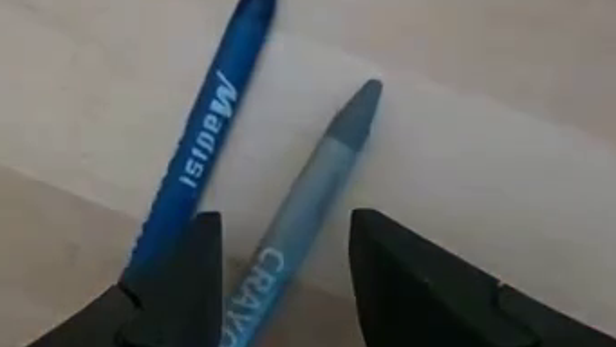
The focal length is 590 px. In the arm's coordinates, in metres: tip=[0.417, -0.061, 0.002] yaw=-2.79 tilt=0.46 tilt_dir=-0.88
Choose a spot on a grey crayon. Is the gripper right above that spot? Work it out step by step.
Grey crayon: pixel (302, 206)
Where the gripper would land: (287, 227)
Gap right in the picture ≈ 0.003 m
Gap up in the picture ≈ 0.004 m
Picture right, in the arm's axes = (cos(yaw), sin(yaw)) = (cos(-2.79), sin(-2.79)) = (-0.939, -0.344)
Picture up, in the arm's axes = (-sin(yaw), cos(yaw)) = (0.344, -0.939)
Move = gap right × picture right + gap up × picture up = 0.003 × (-0.939, -0.344) + 0.004 × (0.344, -0.939) = (-0.001, -0.005) m
Goal = tip + move = (0.417, -0.061) + (-0.001, -0.005) = (0.416, -0.066) m
Length of the move = √((-0.001)² + (-0.005)²) = 0.005 m
Lined up (within 0.02 m)? 0.005 < 0.02, so yes
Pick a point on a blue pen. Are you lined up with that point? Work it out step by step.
Blue pen: pixel (201, 149)
Where the gripper would land: (287, 227)
Gap right in the picture ≈ -0.018 m
Gap up in the picture ≈ 0.016 m
Picture right, in the arm's axes = (cos(yaw), sin(yaw)) = (cos(-2.79), sin(-2.79)) = (-0.939, -0.344)
Picture up, in the arm's axes = (-sin(yaw), cos(yaw)) = (0.344, -0.939)
Move = gap right × picture right + gap up × picture up = -0.018 × (-0.939, -0.344) + 0.016 × (0.344, -0.939) = (0.022, -0.009) m
Goal = tip + move = (0.417, -0.061) + (0.022, -0.009) = (0.439, -0.070) m
Length of the move = √(0.022² + (-0.009)²) = 0.024 m
Lined up (within 0.02 m)? 0.024 ≥ 0.02, so no
